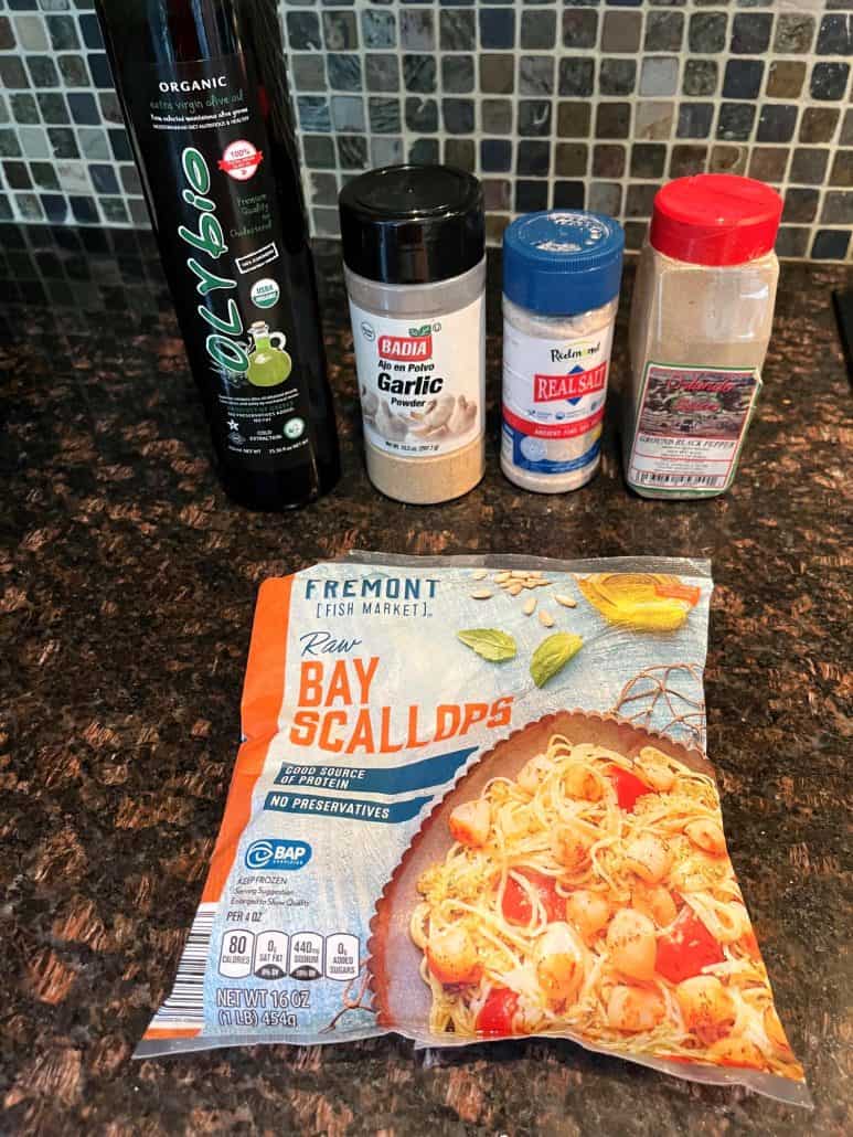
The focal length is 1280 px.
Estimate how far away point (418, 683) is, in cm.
60.1
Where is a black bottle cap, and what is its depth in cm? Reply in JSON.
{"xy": [412, 224], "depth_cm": 60.2}
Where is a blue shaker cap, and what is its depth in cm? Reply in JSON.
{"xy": [563, 262], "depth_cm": 62.0}
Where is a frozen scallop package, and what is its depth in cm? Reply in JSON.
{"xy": [482, 822], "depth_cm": 54.7}
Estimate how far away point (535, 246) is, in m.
0.630
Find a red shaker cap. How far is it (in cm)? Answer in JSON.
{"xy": [715, 220], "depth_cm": 61.5}
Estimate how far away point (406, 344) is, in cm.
64.0
